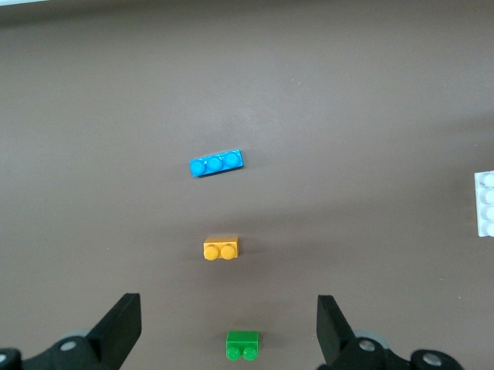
[request] Is the blue three-stud brick seen at [220, 162] in the direction the gripper goes when it moves left in the camera image?
A: yes B: no
[reply] A
[request] If a waterline drawn on the image rose steadily from its bottom edge, which of the blue three-stud brick seen at [220, 162] or the yellow block seen at [224, 248] would it reach last?
A: the yellow block B: the blue three-stud brick
[reply] B
